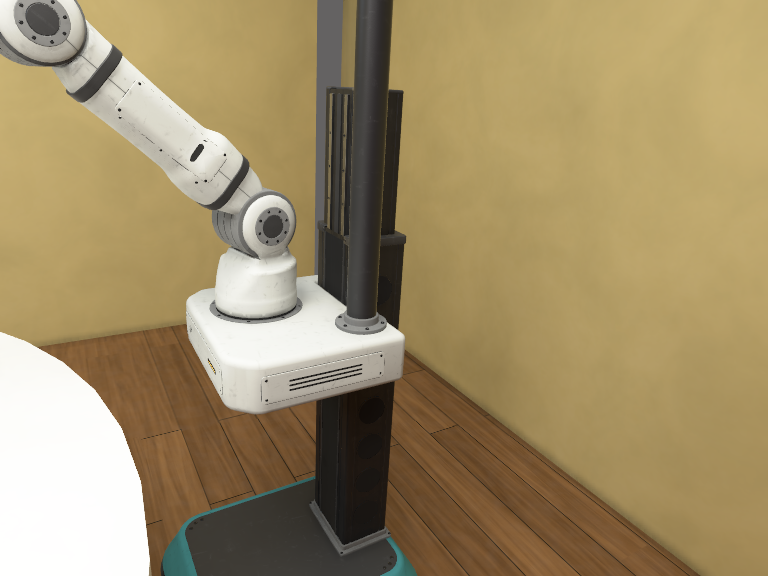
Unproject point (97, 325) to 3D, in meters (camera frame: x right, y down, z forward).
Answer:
(-1.441, 0.189, 2.691)

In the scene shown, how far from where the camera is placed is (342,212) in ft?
3.208

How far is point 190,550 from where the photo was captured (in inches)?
46.35

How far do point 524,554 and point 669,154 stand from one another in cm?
119.7

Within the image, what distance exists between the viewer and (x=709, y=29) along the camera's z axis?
1.316 metres

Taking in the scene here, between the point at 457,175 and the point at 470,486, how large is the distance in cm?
121.2

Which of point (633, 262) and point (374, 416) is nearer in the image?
point (374, 416)

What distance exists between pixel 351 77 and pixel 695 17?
187.9cm

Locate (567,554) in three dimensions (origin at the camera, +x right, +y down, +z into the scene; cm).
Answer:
(53.7, 78.0, 156.7)

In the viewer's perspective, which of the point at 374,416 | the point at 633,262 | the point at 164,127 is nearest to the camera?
the point at 164,127

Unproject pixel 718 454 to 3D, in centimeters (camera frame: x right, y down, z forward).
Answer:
(89.5, 44.6, 143.2)

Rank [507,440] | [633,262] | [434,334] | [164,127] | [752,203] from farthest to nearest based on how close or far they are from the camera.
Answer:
1. [434,334]
2. [507,440]
3. [633,262]
4. [752,203]
5. [164,127]

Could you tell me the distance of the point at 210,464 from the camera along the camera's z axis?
185.3 cm

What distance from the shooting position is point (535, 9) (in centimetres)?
176.7

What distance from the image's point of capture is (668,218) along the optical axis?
146.7 cm

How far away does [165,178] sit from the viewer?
2.633 meters

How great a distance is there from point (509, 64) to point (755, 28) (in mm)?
806

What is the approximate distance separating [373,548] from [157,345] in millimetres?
1852

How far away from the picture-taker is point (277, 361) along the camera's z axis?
0.792m

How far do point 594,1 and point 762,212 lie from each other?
0.784 m

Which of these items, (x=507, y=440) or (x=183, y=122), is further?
(x=507, y=440)

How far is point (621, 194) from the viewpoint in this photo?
1.582m

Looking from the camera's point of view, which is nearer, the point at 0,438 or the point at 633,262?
the point at 0,438
